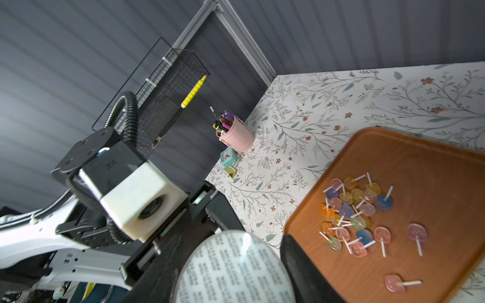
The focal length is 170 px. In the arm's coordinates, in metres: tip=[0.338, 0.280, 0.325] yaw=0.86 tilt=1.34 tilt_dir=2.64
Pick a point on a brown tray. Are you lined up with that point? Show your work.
Brown tray: at (435, 174)
Where the gripper would land if lowered straight down: (236, 245)
Error right in the image ≈ 0.170 m
Error up in the image ≈ 0.140 m
Image right, in the arm's axes = (cos(yaw), sin(yaw)) = (cos(0.86), sin(0.86)) = (0.652, 0.758)
Image up, in the arm's axes = (-sin(yaw), cos(yaw)) = (-0.758, 0.652)
Move = error right × image right + error up × image up = 0.170 × (0.652, 0.758) + 0.140 × (-0.758, 0.652) = (0.005, 0.220) m
Target = tip + move = (0.338, 0.280) + (0.005, 0.220) = (0.343, 0.500) m
Length of the move = √(0.005² + 0.220²) = 0.220 m
Lined up (within 0.02 m)? 0.220 ≥ 0.02, so no
